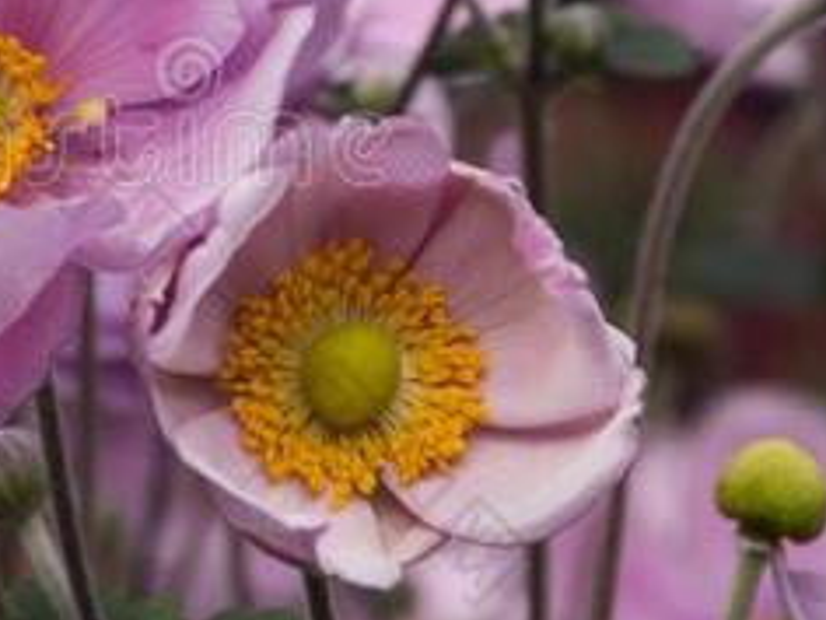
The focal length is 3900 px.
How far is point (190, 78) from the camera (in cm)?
31.8
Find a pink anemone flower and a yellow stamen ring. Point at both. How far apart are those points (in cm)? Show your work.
Pink anemone flower: pixel (386, 359), depth ≈ 32.1 cm
Yellow stamen ring: pixel (351, 373), depth ≈ 31.7 cm
Offset in the image plane ≈ 0.3 cm
Depth offset = 32.1 - 31.7 = 0.4 cm
Straight-line distance = sqrt(offset in the image plane^2 + depth offset^2) = sqrt(0.3^2 + 0.4^2) = 0.5 cm
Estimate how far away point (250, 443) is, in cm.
31.4
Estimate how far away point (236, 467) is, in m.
0.31
